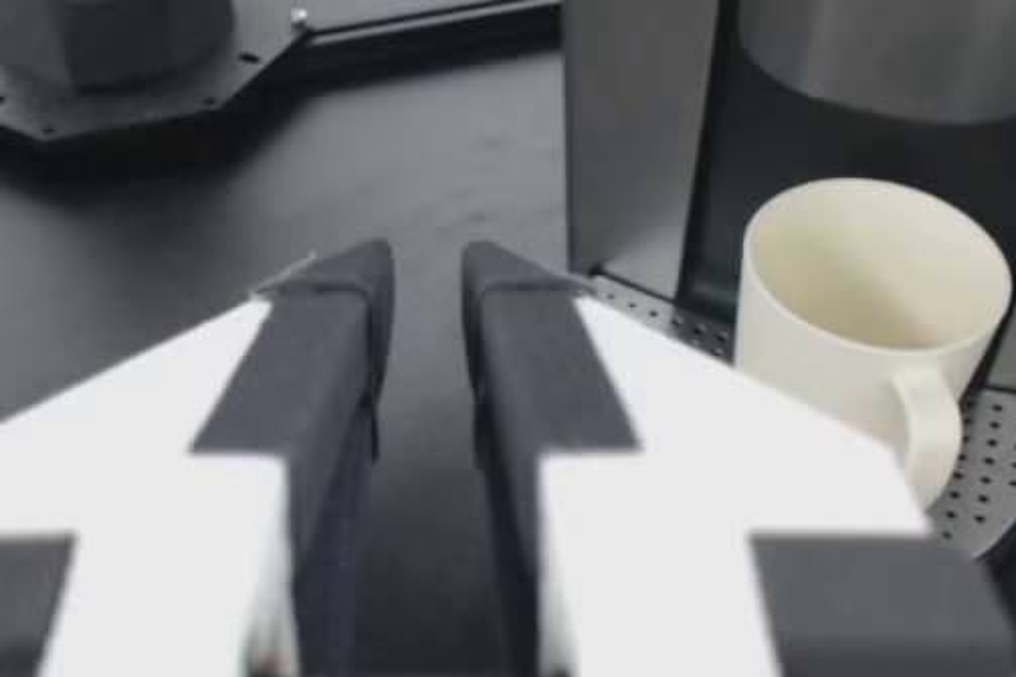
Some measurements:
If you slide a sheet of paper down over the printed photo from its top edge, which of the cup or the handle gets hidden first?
The cup.

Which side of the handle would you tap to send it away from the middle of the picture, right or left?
Left.

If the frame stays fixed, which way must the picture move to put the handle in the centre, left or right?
Left.

